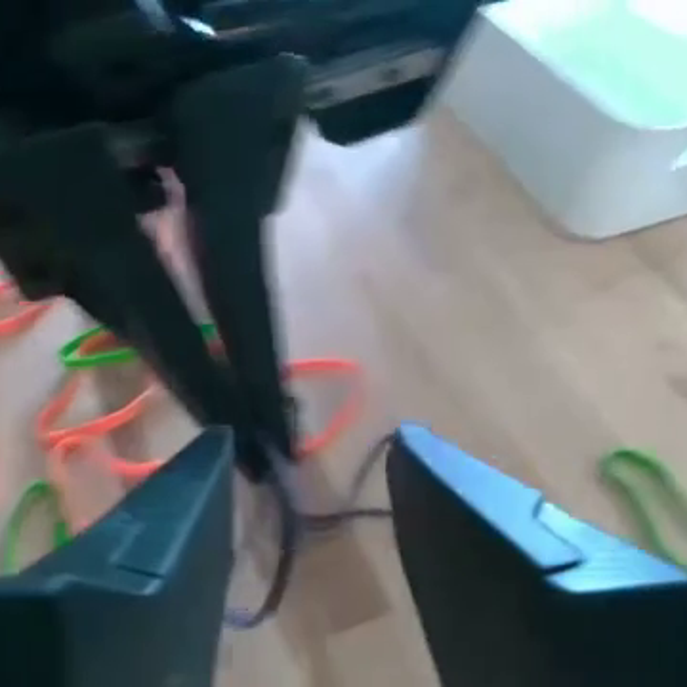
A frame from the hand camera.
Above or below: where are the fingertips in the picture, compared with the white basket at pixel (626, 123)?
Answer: below
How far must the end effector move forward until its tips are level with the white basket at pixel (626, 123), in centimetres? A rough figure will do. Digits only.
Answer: 22
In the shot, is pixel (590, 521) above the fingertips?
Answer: no
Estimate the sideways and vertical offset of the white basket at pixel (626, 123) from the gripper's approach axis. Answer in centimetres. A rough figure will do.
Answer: right 16 and up 5
